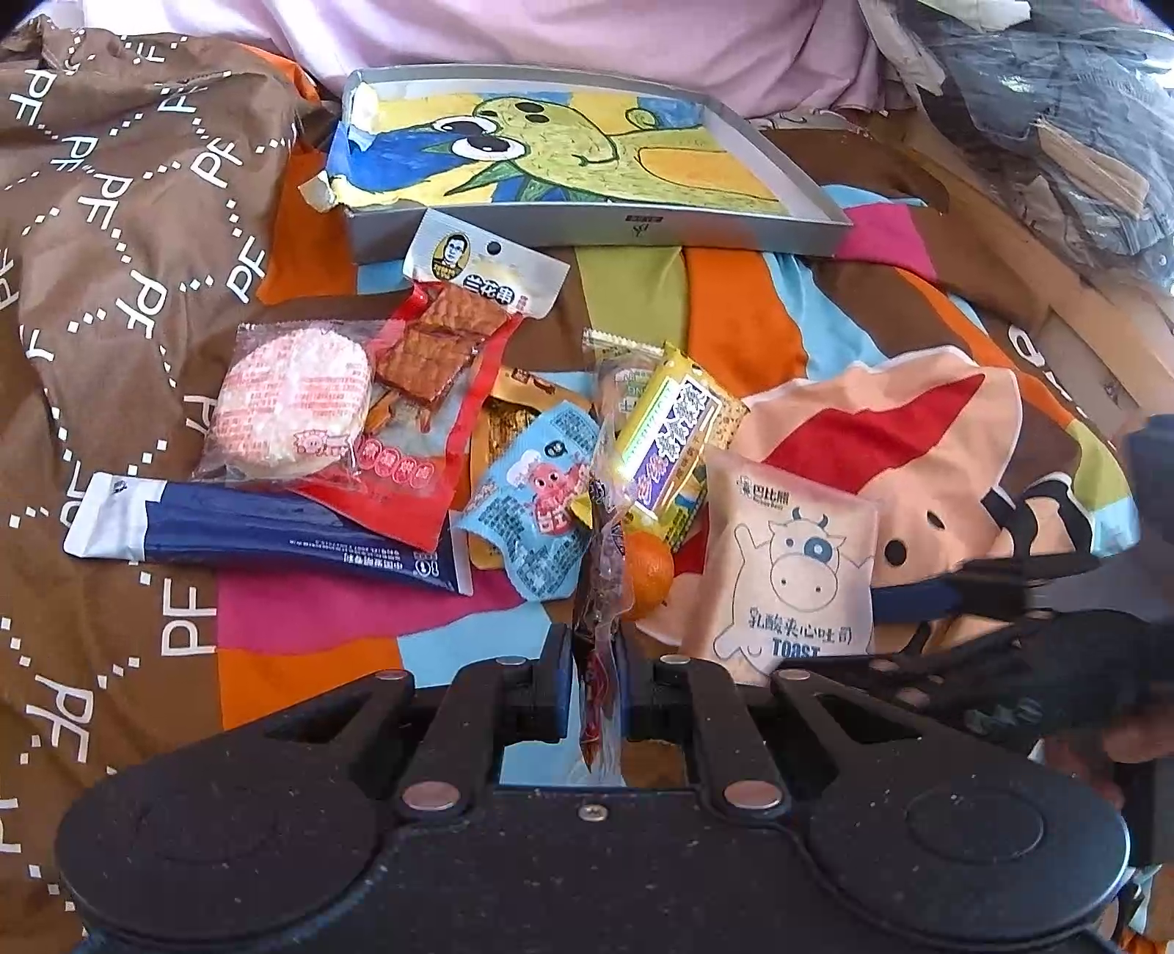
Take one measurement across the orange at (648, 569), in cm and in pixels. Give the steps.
True size: about 3.4 cm
Opposite edges: (648, 531), (649, 612)
Apparent size = sqrt((649 - 648)^2 + (612 - 531)^2) = 81 px
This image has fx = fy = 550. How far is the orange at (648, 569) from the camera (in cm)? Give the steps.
Distance = focal length * true size / apparent size = 550 * 3.4 / 81 = 23.1 cm
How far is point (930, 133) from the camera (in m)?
0.48
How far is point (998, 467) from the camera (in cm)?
28.5
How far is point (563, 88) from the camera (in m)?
0.40
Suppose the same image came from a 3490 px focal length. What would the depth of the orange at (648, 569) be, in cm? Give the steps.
Distance = focal length * true size / apparent size = 3490 * 3.4 / 81 = 146.5 cm
